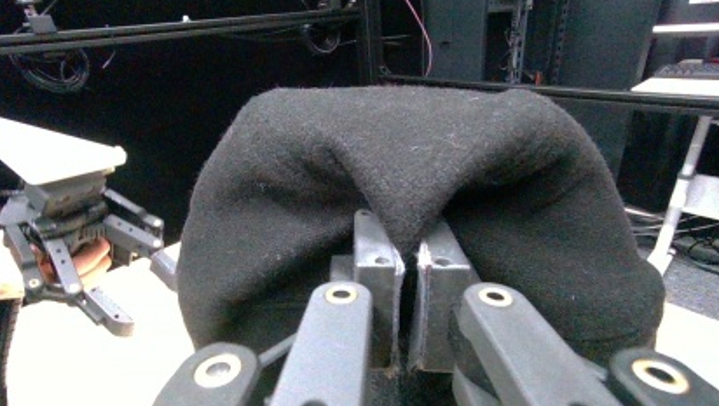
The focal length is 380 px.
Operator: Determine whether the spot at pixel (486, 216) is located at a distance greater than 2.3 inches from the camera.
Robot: yep
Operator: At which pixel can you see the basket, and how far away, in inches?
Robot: no basket in this image
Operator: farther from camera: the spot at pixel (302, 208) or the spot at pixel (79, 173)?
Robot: spot at pixel (79, 173)
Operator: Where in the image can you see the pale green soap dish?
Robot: not in view
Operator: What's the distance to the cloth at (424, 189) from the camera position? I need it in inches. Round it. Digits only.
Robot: 3
